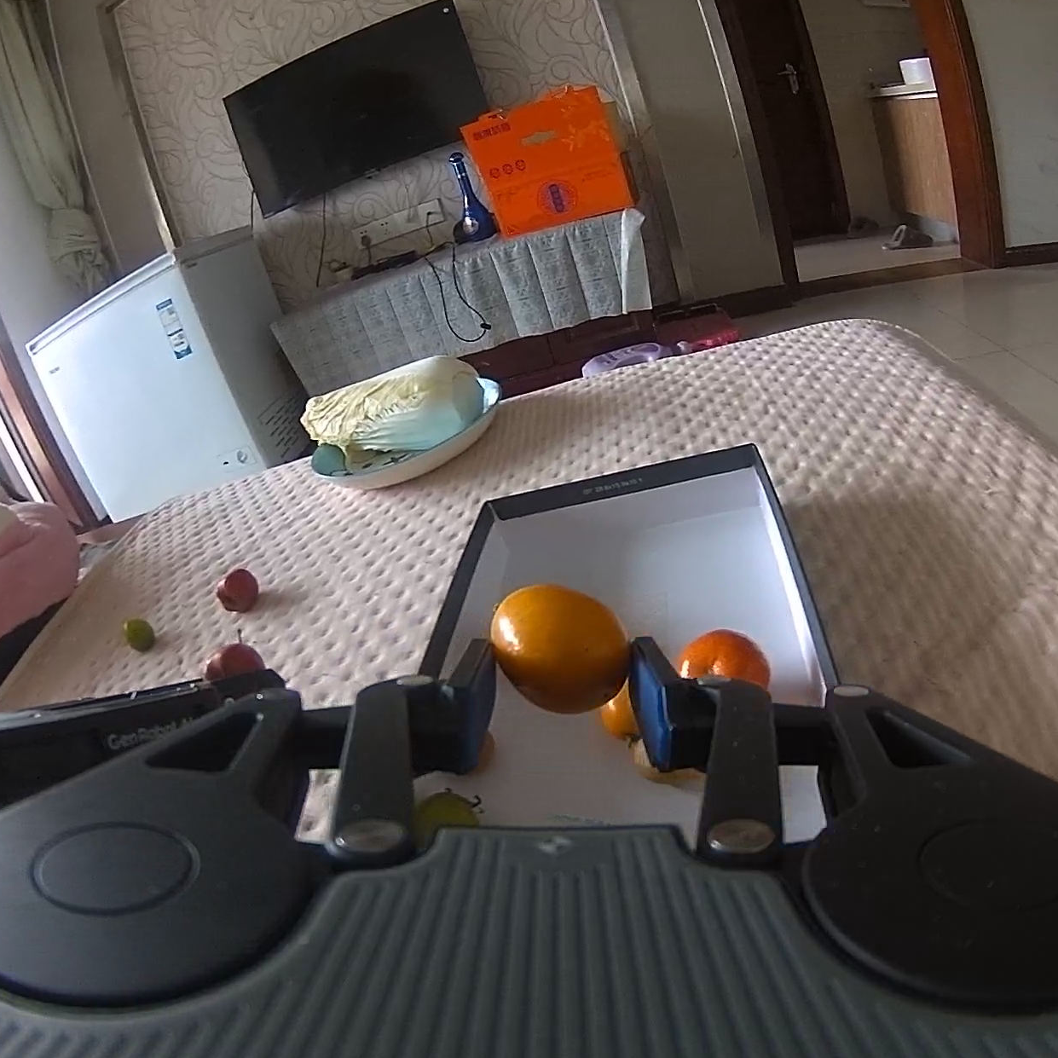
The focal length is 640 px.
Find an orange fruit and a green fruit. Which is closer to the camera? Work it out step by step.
Orange fruit: pixel (558, 643), depth ≈ 13.4 cm
Green fruit: pixel (137, 631), depth ≈ 43.6 cm
Depths: 13.4 < 43.6
Closer to the camera: orange fruit
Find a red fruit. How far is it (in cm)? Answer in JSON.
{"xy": [237, 592], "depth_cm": 44.4}
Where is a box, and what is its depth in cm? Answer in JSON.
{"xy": [686, 546], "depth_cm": 36.2}
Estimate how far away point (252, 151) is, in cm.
187.1
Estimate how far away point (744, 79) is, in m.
1.747
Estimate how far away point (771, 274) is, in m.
2.110
